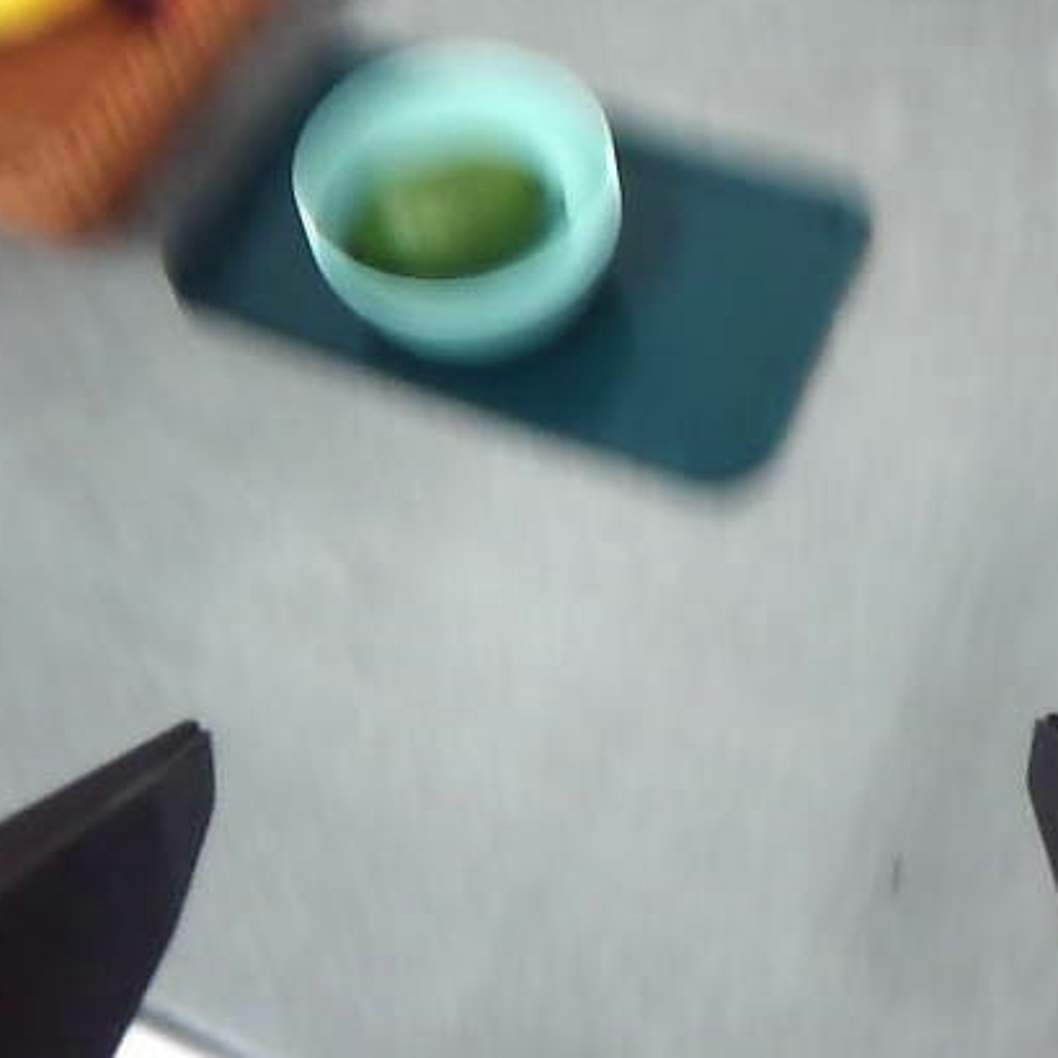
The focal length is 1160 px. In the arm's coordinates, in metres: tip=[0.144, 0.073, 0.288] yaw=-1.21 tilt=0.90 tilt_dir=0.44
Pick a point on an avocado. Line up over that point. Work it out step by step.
Avocado: pixel (445, 218)
Where the gripper would land: (705, 1018)
Offset right in the image ≈ -0.086 m
Offset up in the image ≈ 0.264 m
Image right, in the arm's axes = (cos(yaw), sin(yaw)) = (cos(-1.21), sin(-1.21)) = (0.353, -0.936)
Image up, in the arm's axes = (-sin(yaw), cos(yaw)) = (0.936, 0.353)
Move = offset right × image right + offset up × image up = -0.086 × (0.353, -0.936) + 0.264 × (0.936, 0.353) = (0.217, 0.174) m
Goal = tip + move = (0.144, 0.073) + (0.217, 0.174) = (0.361, 0.247) m
Length of the move = √(0.217² + 0.174²) = 0.278 m
Lined up before the move (within 0.02 m)? 0.278 ≥ 0.02, so no
